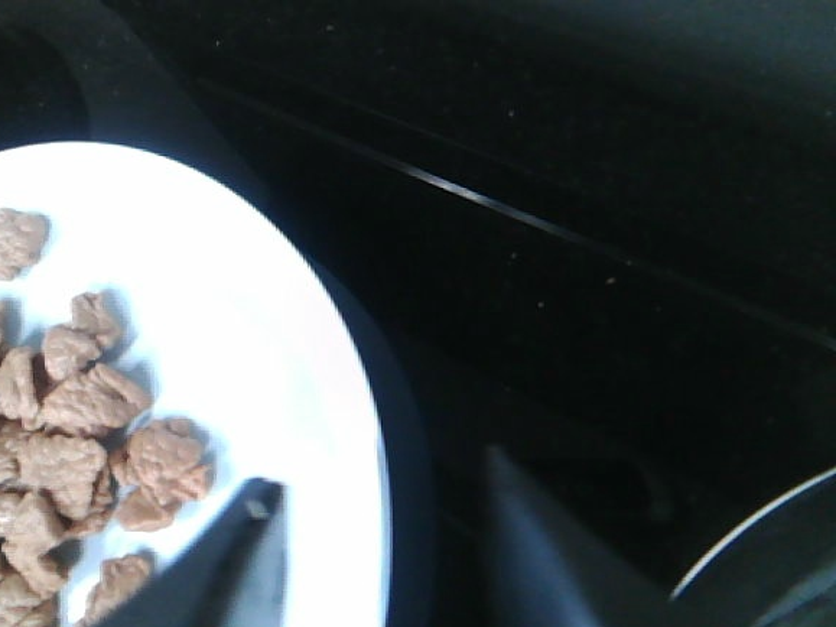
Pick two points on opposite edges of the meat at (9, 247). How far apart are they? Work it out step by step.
Actual span ≈ 1.9 cm
Opposite edges: (3, 278), (17, 210)
Span in pixels = √((17 − 3)² + (278 − 210)²) = 69 px
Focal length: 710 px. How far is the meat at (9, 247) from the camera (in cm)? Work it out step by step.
Distance from the camera = focal length × actual span / span in pixels = 710 × 1.9 / 69 = 19.6 cm
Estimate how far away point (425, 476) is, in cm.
16.1
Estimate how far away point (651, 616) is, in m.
0.072
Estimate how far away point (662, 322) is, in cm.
15.5
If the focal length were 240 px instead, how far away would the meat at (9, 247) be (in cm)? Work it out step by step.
Distance from the camera = focal length × actual span / span in pixels = 240 × 1.9 / 69 = 6.6 cm
